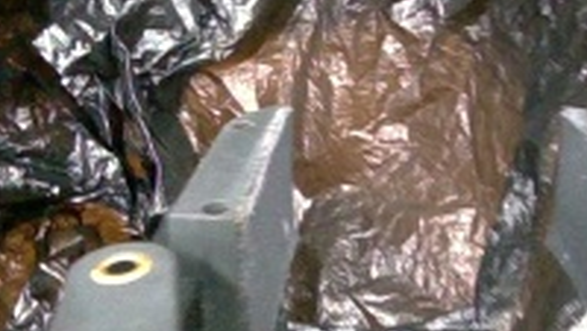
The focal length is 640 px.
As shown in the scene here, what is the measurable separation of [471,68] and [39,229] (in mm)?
172

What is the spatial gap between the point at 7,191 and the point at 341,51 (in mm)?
132

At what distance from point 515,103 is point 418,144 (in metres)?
0.049

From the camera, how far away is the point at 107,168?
261 millimetres

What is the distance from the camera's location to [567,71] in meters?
0.166

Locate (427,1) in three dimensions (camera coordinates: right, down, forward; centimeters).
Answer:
(5.0, -6.2, 23.2)

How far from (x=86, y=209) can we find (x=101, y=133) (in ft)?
0.099

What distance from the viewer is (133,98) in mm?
242

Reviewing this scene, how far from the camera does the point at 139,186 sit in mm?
258

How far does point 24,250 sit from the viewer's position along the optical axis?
9.83 inches

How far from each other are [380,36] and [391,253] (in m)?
0.083

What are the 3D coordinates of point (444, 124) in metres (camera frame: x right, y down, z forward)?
(0.057, -0.015, 0.235)

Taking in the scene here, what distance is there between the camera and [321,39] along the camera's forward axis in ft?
0.841

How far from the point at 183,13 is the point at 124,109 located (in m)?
0.043

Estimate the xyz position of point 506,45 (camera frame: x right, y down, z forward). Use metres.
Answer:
(0.072, -0.040, 0.206)

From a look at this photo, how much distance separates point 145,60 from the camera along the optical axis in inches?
9.56

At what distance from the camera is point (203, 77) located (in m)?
0.263

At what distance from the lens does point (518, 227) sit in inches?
6.50
